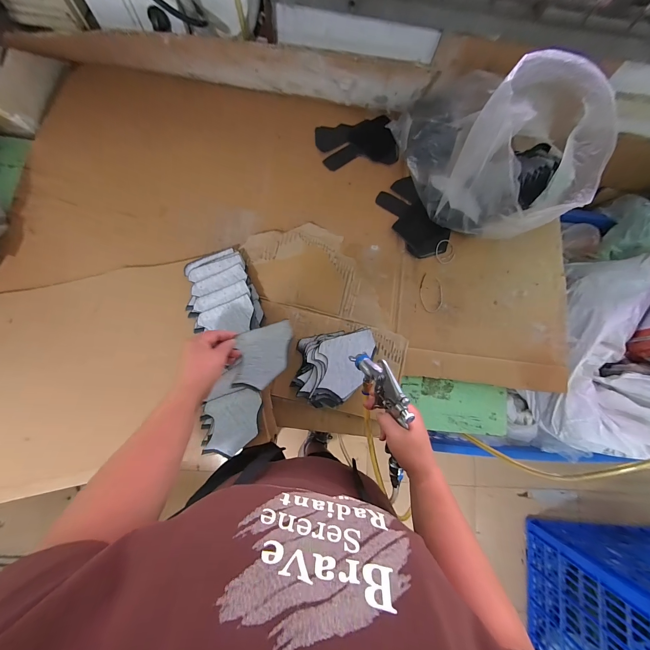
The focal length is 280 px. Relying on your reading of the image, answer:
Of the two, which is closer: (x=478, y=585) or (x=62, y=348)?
(x=478, y=585)

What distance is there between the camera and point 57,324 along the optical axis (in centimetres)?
54.6

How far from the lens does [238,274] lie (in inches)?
21.58

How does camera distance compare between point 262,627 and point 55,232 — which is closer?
point 262,627

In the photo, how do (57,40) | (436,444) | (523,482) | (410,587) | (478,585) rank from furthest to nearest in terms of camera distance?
1. (523,482)
2. (436,444)
3. (57,40)
4. (478,585)
5. (410,587)

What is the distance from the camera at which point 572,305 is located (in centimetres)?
69.3

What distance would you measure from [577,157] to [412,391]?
1.827 feet

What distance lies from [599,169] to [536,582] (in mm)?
1586

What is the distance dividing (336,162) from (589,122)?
0.472 m

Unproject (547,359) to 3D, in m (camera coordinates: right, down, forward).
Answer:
(0.458, 0.072, 0.579)

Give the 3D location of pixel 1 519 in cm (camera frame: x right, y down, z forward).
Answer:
(-132.3, 79.4, 114.8)

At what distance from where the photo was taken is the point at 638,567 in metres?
1.004

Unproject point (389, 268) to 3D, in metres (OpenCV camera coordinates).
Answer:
(0.137, -0.120, 0.598)

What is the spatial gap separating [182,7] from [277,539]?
32.68 inches

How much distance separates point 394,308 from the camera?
59.4 centimetres

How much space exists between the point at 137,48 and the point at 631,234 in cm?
127.6

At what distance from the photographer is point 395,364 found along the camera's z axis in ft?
1.878

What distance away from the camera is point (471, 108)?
0.537 m

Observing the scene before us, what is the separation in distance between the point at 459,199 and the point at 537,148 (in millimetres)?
175

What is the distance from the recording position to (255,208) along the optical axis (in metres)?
0.605

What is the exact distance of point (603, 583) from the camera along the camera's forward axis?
3.027 ft

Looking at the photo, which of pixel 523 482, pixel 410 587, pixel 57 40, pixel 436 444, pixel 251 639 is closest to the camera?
pixel 251 639

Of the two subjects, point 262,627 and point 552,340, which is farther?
point 552,340
